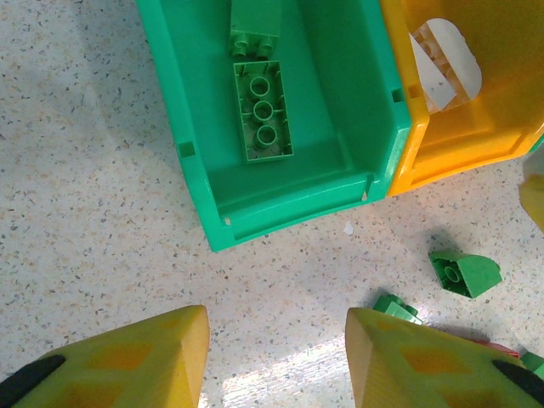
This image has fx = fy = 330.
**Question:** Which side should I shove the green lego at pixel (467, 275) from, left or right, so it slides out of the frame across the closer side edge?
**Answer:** left

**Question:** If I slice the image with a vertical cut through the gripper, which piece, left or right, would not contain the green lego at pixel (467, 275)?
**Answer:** left

